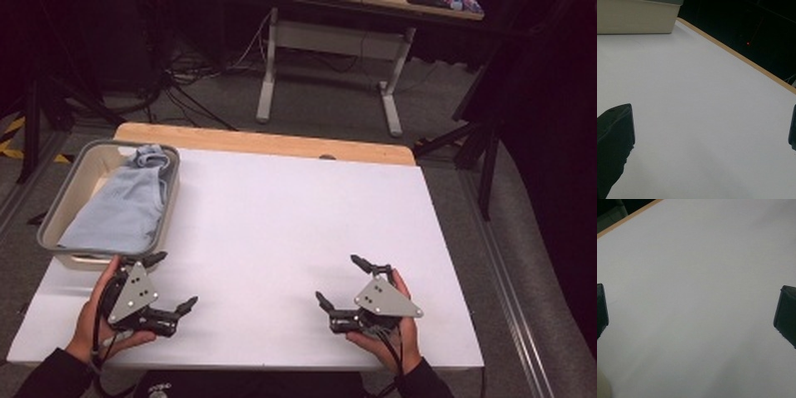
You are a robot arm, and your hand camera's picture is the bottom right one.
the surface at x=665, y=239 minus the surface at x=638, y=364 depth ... 6.6 in
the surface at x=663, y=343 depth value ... 6.6 in
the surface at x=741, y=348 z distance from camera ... 6.0 in
